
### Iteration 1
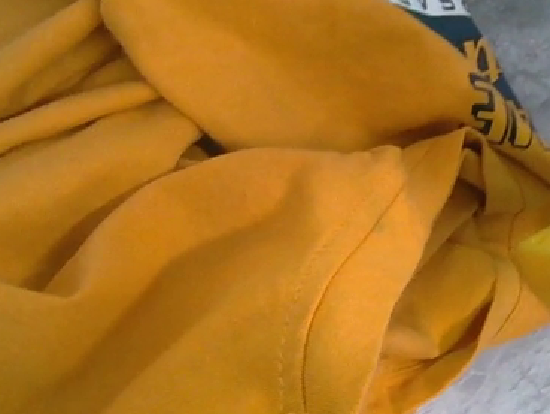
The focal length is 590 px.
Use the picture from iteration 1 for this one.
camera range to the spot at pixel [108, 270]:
163 millimetres.

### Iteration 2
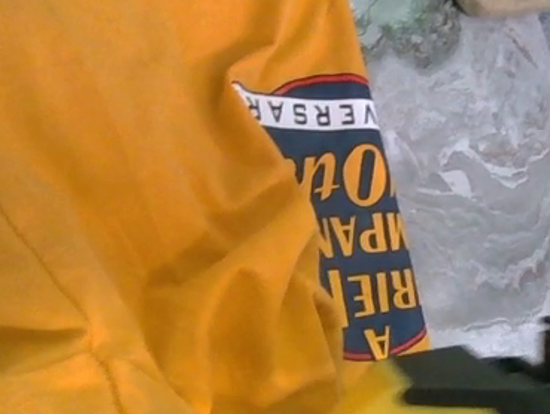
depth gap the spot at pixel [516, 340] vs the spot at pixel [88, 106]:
170 millimetres.

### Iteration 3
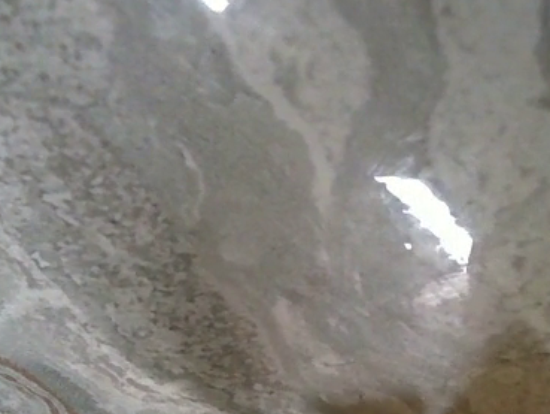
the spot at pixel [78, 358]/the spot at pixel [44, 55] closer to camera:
The spot at pixel [44, 55].
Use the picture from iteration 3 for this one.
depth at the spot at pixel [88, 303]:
83 millimetres.
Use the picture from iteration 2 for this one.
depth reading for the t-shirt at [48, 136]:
237 millimetres.
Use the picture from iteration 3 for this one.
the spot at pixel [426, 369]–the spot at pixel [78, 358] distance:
53 millimetres.
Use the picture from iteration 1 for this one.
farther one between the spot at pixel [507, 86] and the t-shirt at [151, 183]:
The spot at pixel [507, 86].
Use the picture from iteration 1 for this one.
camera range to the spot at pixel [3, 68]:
194 millimetres.
